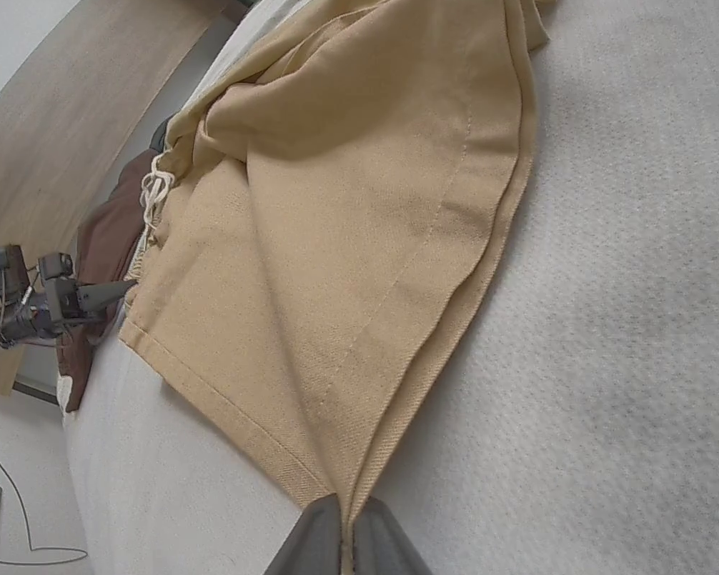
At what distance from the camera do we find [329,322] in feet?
0.371

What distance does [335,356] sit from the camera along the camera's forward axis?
0.106m

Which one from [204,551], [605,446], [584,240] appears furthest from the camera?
[204,551]

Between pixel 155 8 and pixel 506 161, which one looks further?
pixel 155 8

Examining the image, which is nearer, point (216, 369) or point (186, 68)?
point (216, 369)

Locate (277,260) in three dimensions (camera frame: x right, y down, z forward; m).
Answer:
(-0.031, -0.011, 0.139)

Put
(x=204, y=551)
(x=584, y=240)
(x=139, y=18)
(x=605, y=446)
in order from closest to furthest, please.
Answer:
(x=605, y=446)
(x=584, y=240)
(x=204, y=551)
(x=139, y=18)

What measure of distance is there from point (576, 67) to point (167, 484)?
0.258 meters

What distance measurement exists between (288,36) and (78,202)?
3.084ft

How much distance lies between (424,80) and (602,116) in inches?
2.45

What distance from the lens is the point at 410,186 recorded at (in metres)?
0.121

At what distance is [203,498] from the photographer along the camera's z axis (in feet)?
0.469

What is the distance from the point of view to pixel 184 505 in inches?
5.93

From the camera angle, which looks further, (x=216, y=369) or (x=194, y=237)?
(x=194, y=237)

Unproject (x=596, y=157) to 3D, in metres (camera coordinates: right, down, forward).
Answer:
(0.064, -0.035, 0.088)

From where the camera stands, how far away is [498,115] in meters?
0.106

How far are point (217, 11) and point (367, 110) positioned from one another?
4.567 feet

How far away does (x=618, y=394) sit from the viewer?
2.54 inches

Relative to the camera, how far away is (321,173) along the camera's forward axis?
155 millimetres

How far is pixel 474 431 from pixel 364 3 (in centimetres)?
17.9

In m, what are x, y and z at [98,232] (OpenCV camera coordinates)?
(-0.408, -0.091, 0.503)

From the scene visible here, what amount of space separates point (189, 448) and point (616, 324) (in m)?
0.187

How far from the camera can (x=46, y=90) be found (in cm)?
74.3
